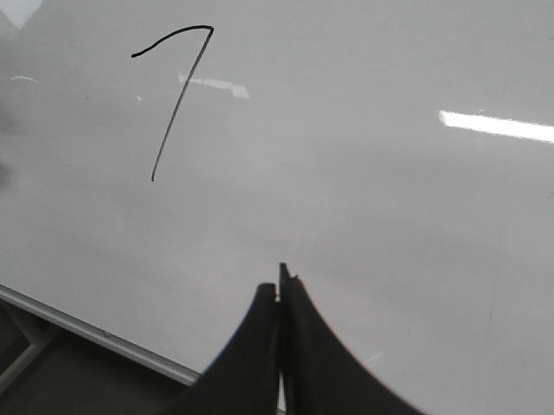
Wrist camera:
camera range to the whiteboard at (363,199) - 13.6 in.
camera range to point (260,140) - 14.9 in.
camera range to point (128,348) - 18.8 in.
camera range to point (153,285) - 18.0 in.
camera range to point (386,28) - 12.7 in.
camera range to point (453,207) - 12.6 in.
